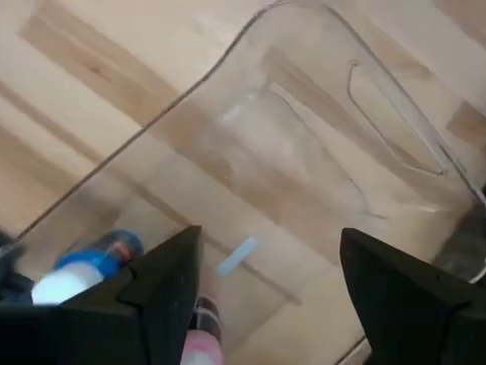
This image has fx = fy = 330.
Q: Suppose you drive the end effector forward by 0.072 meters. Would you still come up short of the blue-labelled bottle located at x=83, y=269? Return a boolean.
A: False
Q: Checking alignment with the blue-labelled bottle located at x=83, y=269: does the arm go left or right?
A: Left
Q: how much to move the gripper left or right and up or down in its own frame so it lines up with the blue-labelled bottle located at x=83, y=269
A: 0.088 meters to the left, 0.040 meters down
